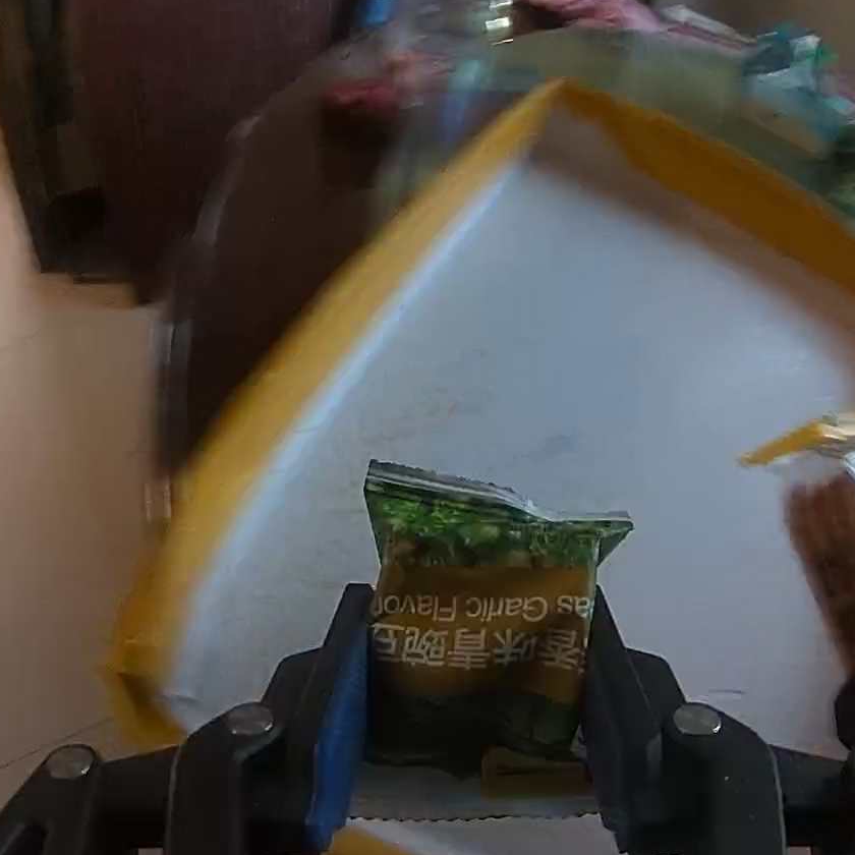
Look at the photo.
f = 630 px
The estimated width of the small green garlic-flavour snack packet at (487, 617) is 3.5 cm.
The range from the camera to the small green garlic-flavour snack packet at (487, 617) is 9.8 cm.
